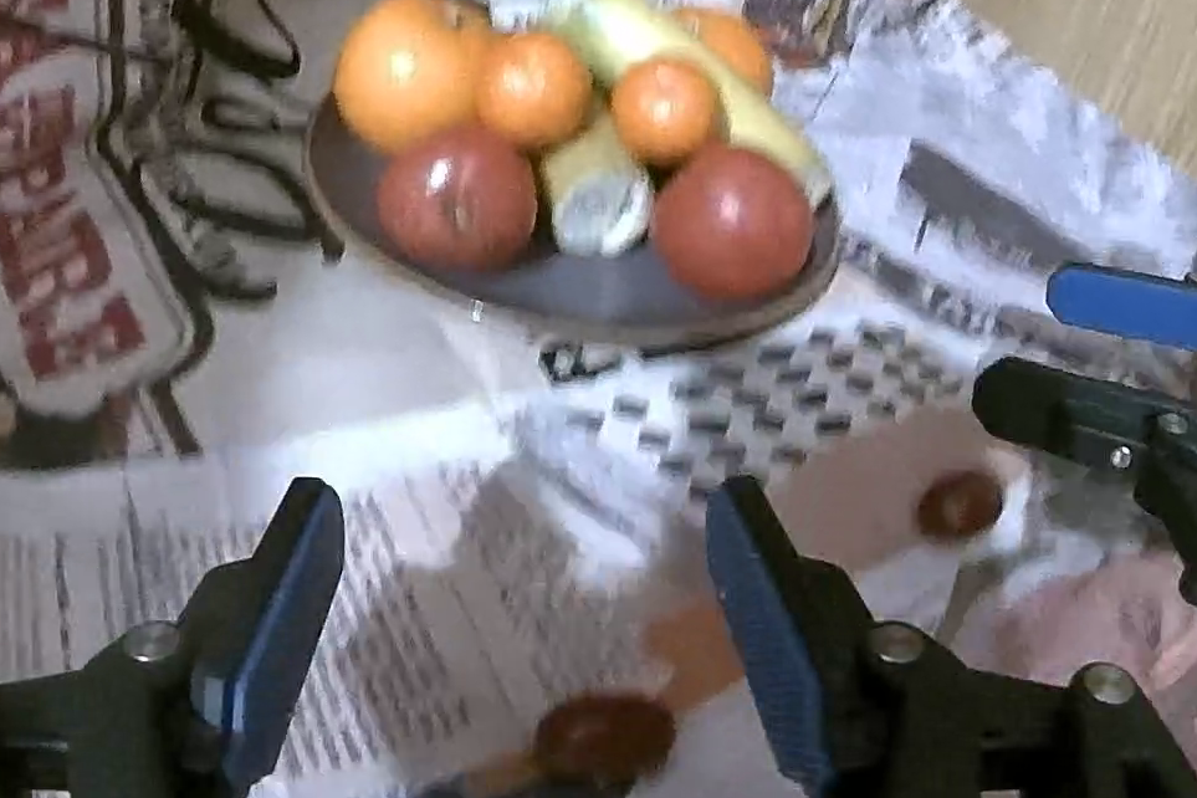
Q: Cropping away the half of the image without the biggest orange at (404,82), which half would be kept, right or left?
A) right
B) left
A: B
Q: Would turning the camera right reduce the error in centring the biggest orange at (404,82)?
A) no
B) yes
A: A
